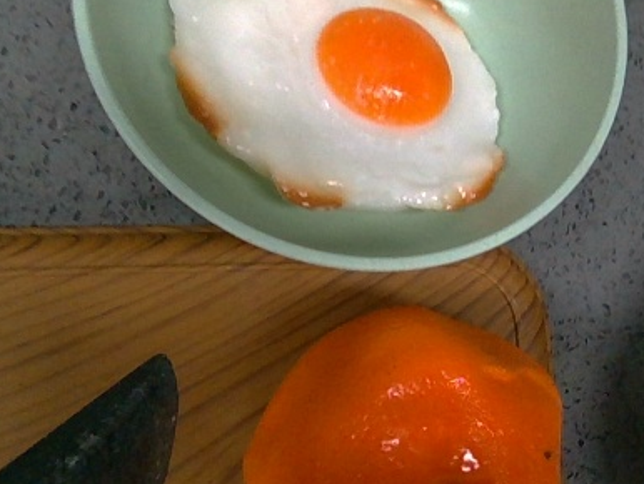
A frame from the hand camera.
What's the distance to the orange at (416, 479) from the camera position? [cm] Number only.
12.3
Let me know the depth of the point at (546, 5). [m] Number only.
0.188
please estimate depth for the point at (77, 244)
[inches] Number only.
7.2
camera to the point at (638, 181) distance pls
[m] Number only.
0.223
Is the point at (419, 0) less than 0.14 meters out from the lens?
No.
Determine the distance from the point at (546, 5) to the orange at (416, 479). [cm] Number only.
13.8
